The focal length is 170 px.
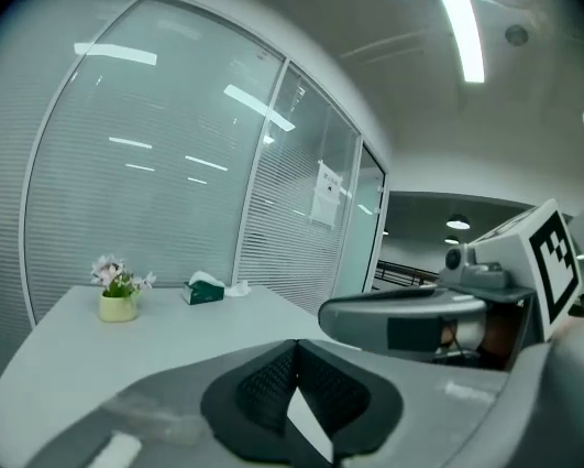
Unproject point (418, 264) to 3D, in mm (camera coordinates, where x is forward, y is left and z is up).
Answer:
(3897, -3497, -772)

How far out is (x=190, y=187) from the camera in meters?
0.692

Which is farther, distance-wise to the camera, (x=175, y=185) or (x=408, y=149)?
(x=408, y=149)

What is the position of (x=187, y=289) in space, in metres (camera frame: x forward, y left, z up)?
(0.560, 0.409, -0.208)

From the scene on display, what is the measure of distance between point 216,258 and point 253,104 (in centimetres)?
89.1

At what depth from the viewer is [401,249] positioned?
4.322m

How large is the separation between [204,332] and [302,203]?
96.5 centimetres

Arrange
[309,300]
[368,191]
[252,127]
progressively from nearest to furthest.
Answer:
[252,127]
[309,300]
[368,191]

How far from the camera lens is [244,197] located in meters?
0.875

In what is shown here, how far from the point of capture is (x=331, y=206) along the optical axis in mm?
1375

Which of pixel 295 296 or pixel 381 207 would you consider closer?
pixel 295 296

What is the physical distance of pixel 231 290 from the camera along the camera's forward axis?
0.737 metres

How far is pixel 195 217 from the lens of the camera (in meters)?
0.720

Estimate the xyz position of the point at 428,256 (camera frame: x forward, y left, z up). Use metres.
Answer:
(3.746, -3.694, -0.507)

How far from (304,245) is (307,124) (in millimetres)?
877

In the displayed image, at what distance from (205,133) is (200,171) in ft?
0.620

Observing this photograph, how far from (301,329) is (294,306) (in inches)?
8.03

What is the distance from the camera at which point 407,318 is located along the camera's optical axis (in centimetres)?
7.2

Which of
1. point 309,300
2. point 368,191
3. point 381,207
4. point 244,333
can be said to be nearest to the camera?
point 244,333

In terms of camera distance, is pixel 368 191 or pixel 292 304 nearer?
pixel 292 304

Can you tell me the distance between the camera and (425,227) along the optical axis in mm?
3866

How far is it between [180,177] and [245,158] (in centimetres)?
35.3

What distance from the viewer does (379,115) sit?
1.843 meters
